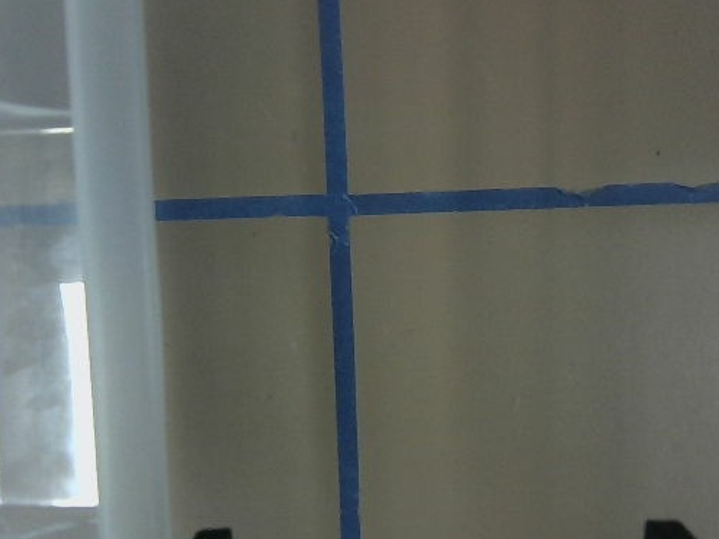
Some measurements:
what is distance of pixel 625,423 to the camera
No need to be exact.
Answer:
Roughly 0.32 metres
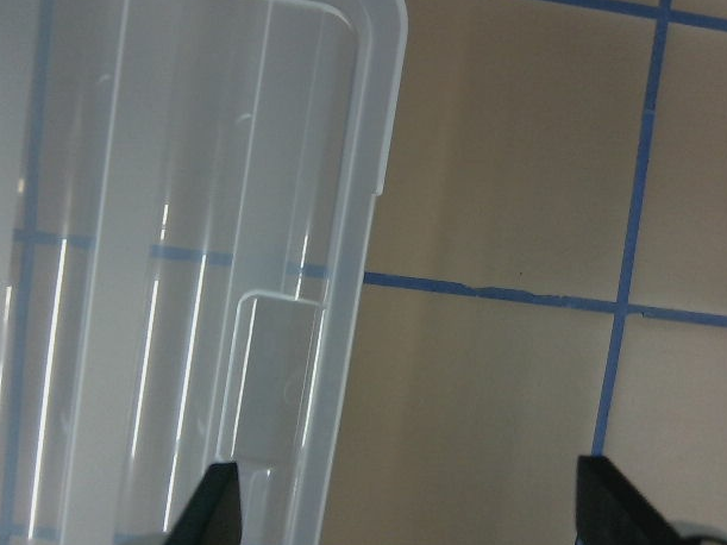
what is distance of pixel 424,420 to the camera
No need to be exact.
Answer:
Roughly 0.45 metres
